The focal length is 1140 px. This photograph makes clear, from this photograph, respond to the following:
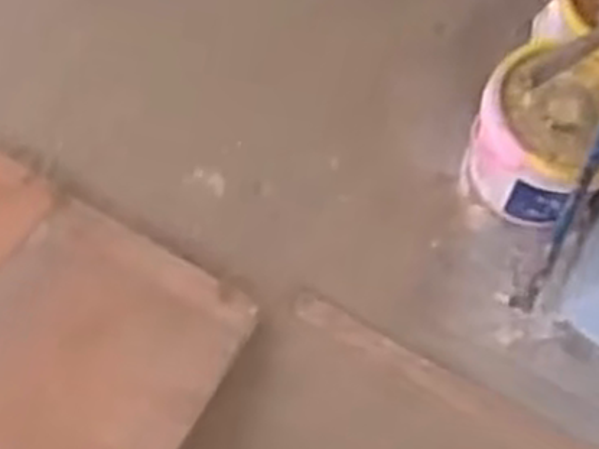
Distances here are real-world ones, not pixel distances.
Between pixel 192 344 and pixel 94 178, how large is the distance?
298 mm

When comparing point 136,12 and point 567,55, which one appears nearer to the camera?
point 567,55

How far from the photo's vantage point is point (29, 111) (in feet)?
5.396

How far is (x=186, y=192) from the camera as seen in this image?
5.179 feet

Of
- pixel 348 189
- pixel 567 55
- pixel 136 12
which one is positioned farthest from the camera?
pixel 136 12

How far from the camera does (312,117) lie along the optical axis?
1636 millimetres

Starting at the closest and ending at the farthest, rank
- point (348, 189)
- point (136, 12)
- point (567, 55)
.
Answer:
point (567, 55), point (348, 189), point (136, 12)

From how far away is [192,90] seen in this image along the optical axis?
1678 mm

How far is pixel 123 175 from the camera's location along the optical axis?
158.6 cm

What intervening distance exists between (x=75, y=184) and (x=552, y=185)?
637mm

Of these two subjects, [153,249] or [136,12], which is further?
[136,12]

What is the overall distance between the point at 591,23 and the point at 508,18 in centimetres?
23.7

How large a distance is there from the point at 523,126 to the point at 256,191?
372mm

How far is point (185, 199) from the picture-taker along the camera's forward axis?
1569 mm

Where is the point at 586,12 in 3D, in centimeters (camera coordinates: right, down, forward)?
(37.3, -27.6, 149.8)

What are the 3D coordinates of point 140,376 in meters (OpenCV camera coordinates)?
(-0.194, 0.185, 1.393)

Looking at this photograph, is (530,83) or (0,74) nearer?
(530,83)

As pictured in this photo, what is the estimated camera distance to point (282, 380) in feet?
4.773

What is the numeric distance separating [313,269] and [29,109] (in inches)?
19.18

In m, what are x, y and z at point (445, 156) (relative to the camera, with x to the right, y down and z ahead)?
(0.204, -0.096, 1.617)

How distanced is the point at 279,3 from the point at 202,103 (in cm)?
21.3

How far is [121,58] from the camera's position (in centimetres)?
171.3

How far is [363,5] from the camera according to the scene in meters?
1.732
